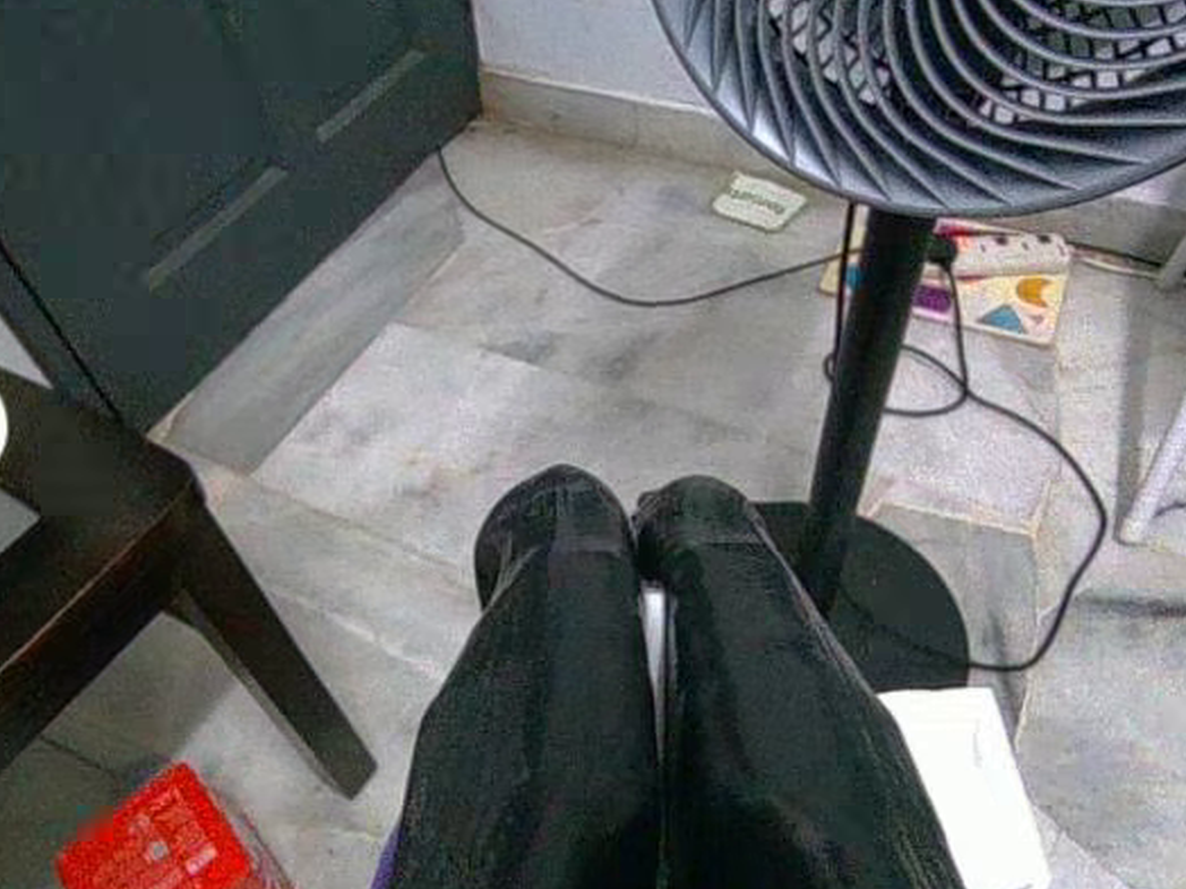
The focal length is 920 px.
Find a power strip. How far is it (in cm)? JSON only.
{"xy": [983, 254], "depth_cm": 112.5}
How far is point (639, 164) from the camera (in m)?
1.34
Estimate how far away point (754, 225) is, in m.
1.23
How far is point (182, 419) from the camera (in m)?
1.11
